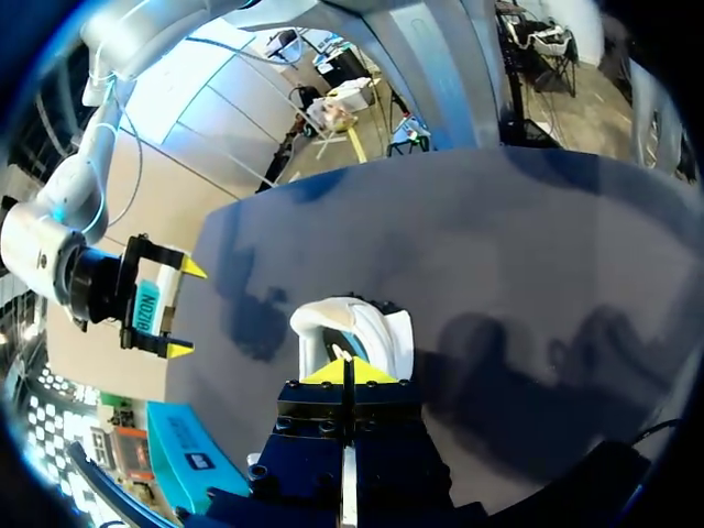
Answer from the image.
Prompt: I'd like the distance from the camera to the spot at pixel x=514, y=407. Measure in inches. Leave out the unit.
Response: 6.1

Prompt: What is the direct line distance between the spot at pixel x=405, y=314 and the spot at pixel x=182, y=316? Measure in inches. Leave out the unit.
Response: 30.2

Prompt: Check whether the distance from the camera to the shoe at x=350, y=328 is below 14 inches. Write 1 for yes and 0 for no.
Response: 1

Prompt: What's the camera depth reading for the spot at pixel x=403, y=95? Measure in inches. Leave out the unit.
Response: 20.8

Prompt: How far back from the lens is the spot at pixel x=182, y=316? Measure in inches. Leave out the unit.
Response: 25.3

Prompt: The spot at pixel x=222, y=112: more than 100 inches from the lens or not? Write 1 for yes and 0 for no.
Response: 0

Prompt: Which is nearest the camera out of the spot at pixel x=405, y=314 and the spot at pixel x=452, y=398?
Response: spot at pixel x=452, y=398

